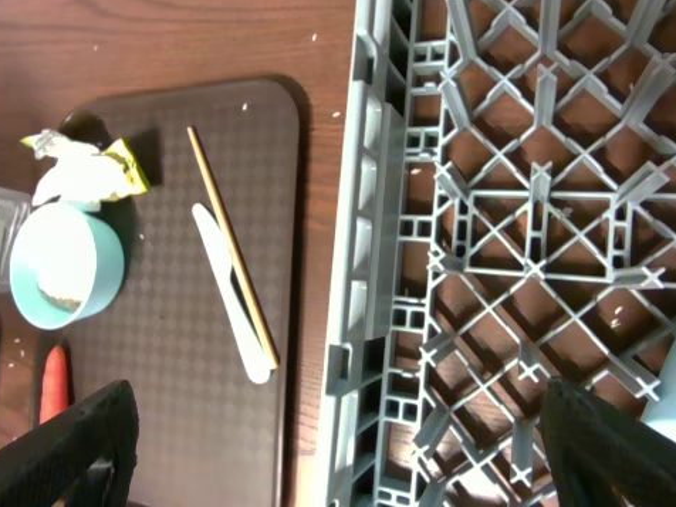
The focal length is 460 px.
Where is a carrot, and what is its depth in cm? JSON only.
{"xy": [54, 388], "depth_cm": 46.9}
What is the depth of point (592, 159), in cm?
29.9
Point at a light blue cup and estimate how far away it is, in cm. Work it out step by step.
Location: (67, 237)
Endpoints: (42, 208), (85, 317)
Apparent size = sqrt((85 - 42)^2 + (317 - 208)^2) = 117 px
Physical size: about 11.7 cm
Distance from the camera = focal length * physical size / apparent size = 460 * 11.7 / 117 = 46.0 cm
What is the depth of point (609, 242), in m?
0.295
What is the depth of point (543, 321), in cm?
31.7
